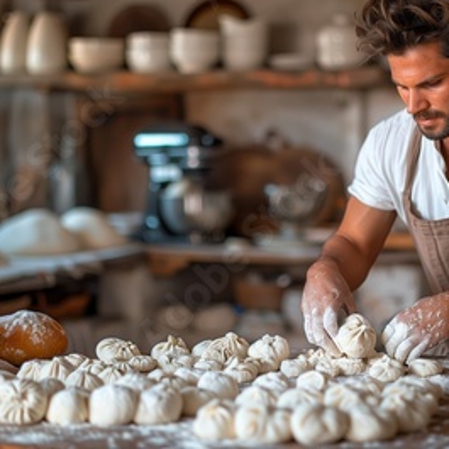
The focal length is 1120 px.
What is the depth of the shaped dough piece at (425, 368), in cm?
266.0
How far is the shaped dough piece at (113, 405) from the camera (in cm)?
224.2
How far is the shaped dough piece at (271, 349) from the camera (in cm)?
277.0
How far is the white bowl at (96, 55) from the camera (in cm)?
612.5
